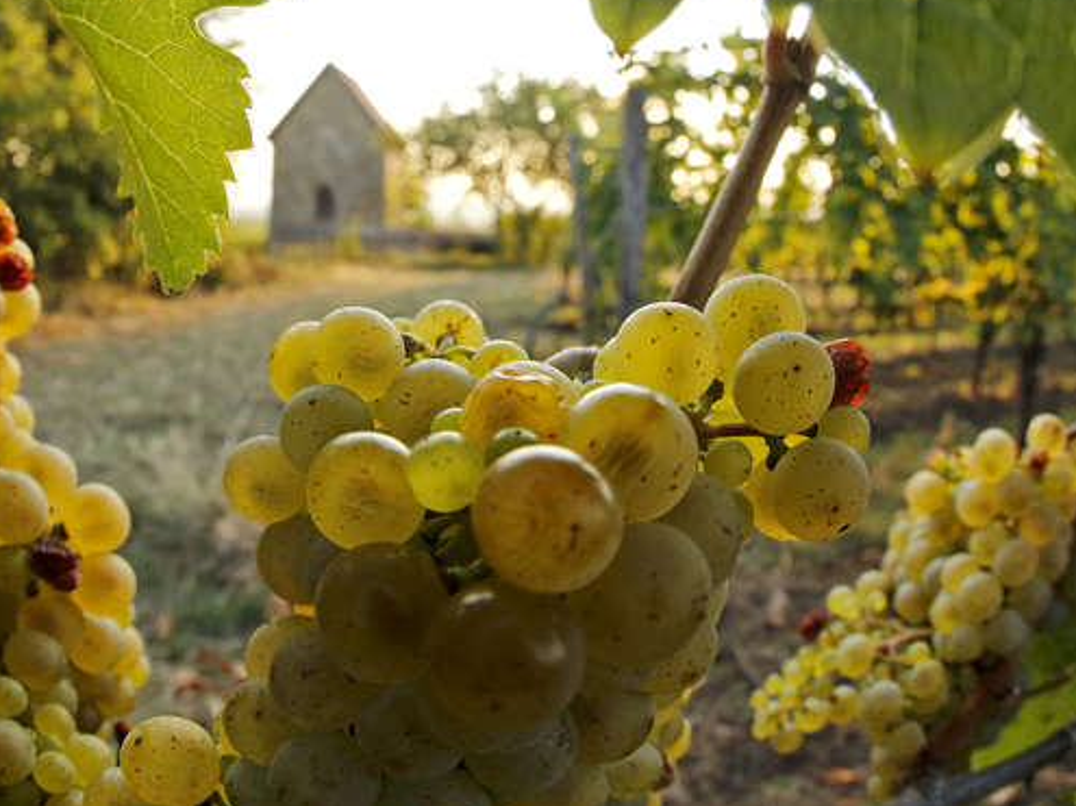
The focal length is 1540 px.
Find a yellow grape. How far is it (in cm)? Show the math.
Location: (546, 520)
Opposite edges: (485, 472), (607, 565)
Apparent span = √((607 - 485)² + (565 - 472)²) = 153 px
Real span ≈ 1.8 cm
Distance from the camera = focal length · real span / apparent span = 1540 · 1.8 / 153 = 18.1 cm
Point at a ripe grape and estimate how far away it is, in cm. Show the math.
Location: (783, 383)
Opposite edges: (746, 420), (820, 344)
Apparent span = √((820 - 746)² + (420 - 344)²) = 106 px
Real span ≈ 1.4 cm
Distance from the camera = focal length · real span / apparent span = 1540 · 1.4 / 106 = 20.3 cm
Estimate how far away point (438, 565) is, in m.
0.207
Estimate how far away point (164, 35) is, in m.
0.271
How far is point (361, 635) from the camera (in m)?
0.199
